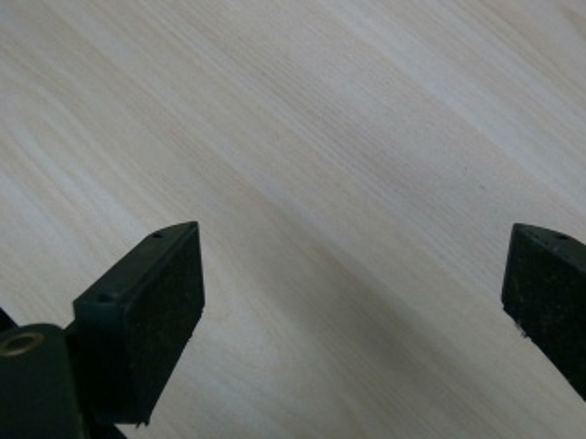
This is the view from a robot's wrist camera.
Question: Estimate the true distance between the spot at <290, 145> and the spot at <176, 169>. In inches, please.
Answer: 1.9 inches

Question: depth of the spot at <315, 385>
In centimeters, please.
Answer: 15.2 centimeters

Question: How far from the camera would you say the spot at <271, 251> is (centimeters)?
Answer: 16.2 centimeters

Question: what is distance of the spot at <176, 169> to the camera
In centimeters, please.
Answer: 17.0 centimeters

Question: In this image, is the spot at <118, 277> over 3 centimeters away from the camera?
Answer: Yes

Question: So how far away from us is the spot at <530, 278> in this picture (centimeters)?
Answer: 8.7 centimeters

